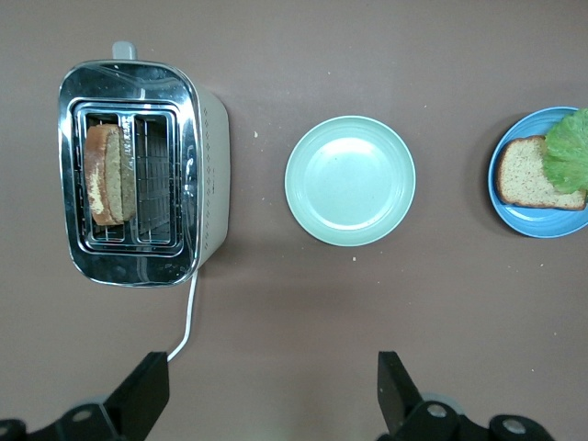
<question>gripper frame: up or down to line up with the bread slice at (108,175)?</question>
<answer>Up.</answer>
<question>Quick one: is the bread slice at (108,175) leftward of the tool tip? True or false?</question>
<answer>True</answer>
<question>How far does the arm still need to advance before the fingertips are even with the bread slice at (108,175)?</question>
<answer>19.6 centimeters forward.</answer>
